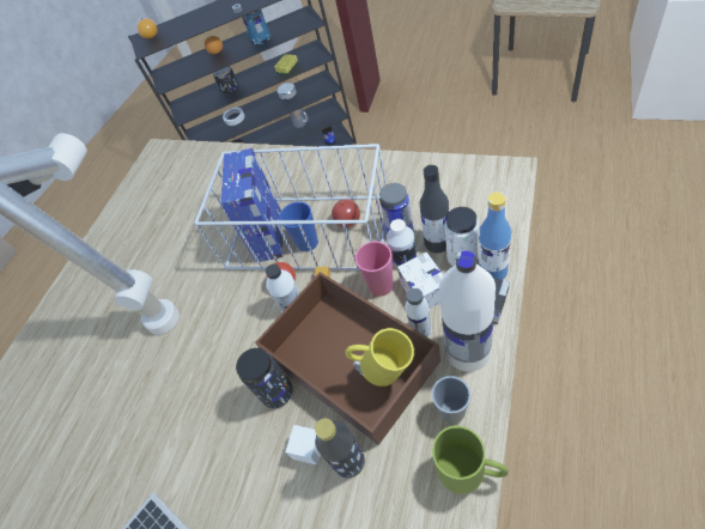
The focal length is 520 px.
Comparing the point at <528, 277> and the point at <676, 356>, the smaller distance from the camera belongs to the point at <676, 356>.
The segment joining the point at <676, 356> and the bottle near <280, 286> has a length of 142.5 centimeters.
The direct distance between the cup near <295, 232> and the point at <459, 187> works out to 41.6 centimeters.
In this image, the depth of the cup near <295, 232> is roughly 115.3 centimeters.
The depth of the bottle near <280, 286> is 104.3 centimeters.
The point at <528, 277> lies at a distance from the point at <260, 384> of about 138.2 centimeters.
